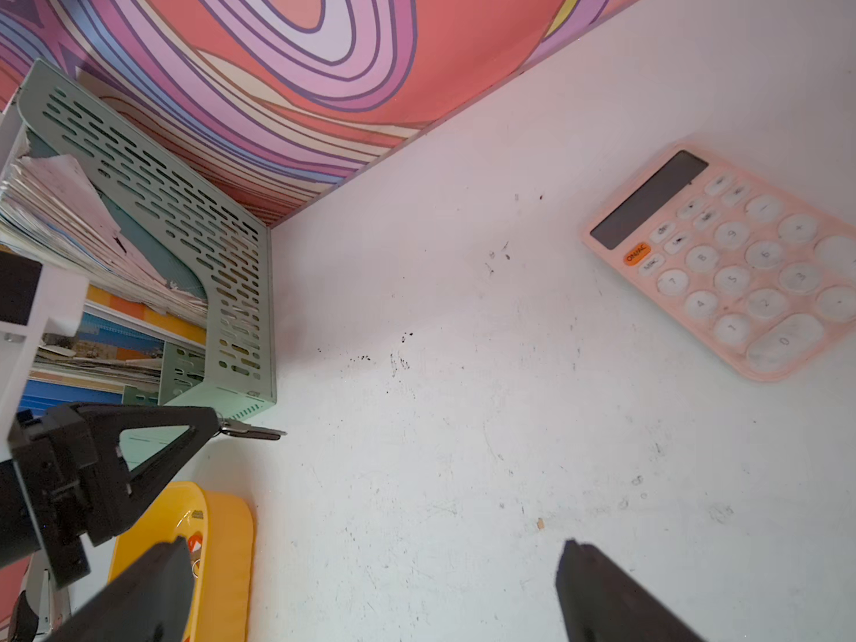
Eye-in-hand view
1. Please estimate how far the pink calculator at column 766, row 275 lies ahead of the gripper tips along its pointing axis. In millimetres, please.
Estimated 159 millimetres.
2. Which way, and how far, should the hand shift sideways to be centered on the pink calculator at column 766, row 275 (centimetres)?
22.4 centimetres right, approximately.
